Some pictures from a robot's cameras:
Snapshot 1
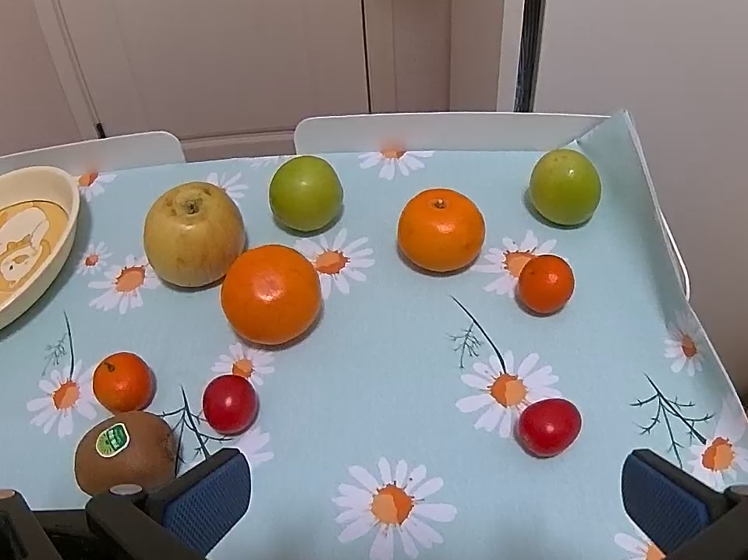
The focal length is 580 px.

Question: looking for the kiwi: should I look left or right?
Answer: Left.

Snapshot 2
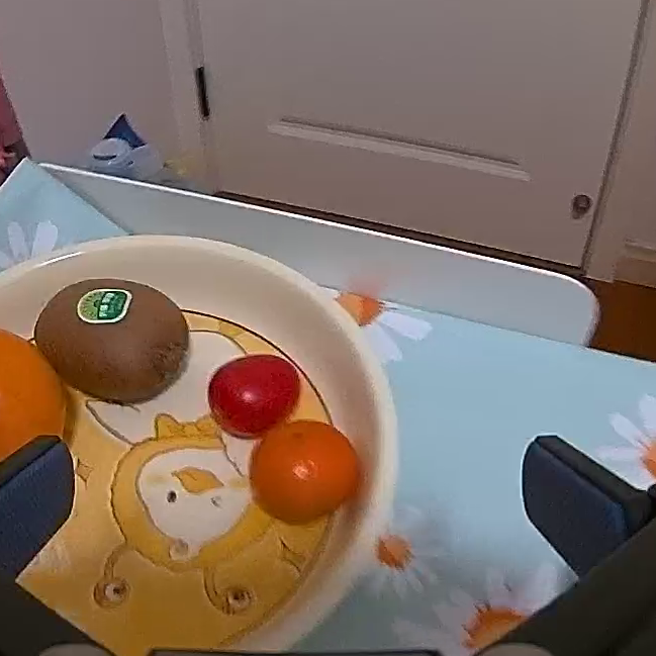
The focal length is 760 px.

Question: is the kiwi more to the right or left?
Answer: Left.

